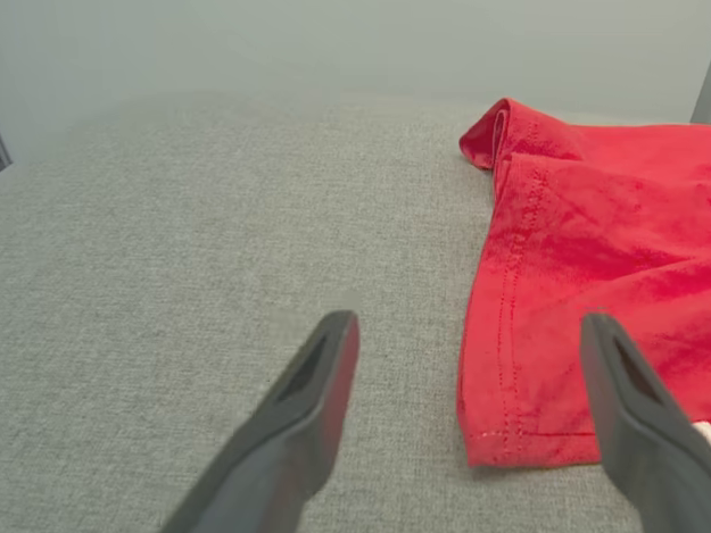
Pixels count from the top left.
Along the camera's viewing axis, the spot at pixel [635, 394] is 8 centimeters out.
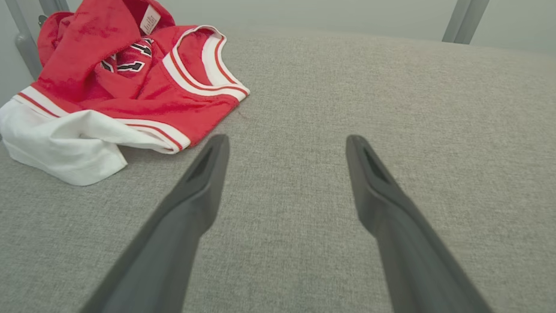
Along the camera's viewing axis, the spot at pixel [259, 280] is 17 centimeters out.
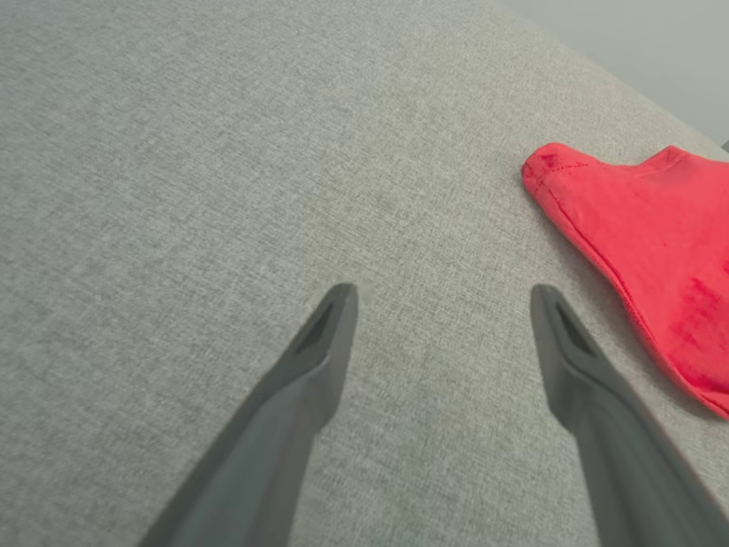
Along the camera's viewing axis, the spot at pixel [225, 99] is 18 centimeters out.
